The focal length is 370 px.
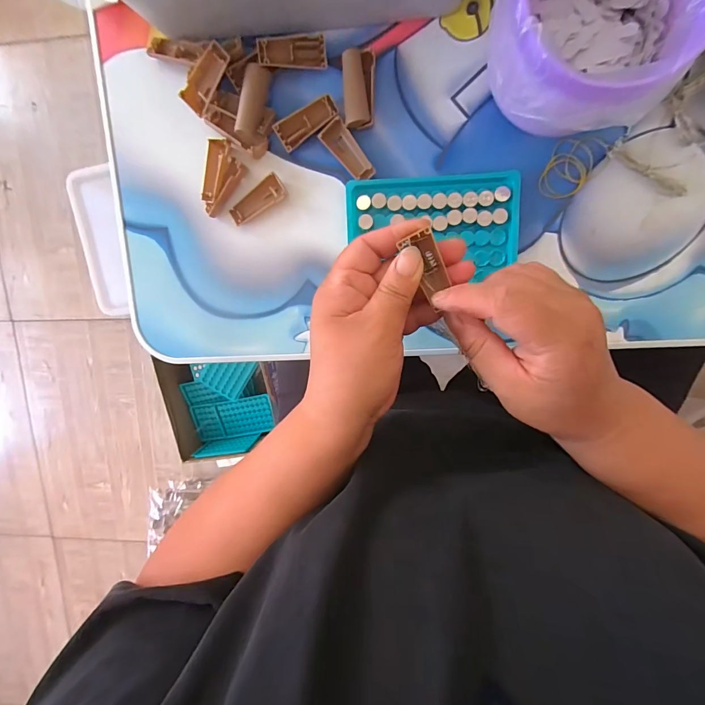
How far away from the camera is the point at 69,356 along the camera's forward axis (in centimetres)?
91.1

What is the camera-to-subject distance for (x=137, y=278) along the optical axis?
0.327 meters

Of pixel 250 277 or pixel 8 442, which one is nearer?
pixel 250 277

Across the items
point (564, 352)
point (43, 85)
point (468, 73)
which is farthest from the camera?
point (43, 85)

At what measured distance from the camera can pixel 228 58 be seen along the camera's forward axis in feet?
0.884

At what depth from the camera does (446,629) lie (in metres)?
0.167

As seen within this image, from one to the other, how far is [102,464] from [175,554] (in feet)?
2.920

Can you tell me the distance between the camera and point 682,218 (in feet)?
0.909

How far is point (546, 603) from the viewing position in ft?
0.563

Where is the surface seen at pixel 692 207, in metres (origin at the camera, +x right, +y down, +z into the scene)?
(0.253, -0.108, 0.275)

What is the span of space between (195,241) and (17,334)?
0.930 m

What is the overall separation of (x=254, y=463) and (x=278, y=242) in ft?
0.587

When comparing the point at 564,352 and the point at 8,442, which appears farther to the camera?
the point at 8,442

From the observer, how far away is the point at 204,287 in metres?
0.322

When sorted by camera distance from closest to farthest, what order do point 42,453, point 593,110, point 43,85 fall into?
point 593,110
point 43,85
point 42,453

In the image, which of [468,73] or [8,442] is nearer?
[468,73]

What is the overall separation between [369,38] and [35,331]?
1051 millimetres

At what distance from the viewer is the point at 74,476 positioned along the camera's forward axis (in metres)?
0.980

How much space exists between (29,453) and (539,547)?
4.127 feet

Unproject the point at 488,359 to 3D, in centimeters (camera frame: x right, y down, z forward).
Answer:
(8.1, 0.4, 22.0)

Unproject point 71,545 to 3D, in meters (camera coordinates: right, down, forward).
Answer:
(-0.808, 0.554, 1.062)

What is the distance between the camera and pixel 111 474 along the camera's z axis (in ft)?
3.173

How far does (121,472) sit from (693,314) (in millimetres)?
1155
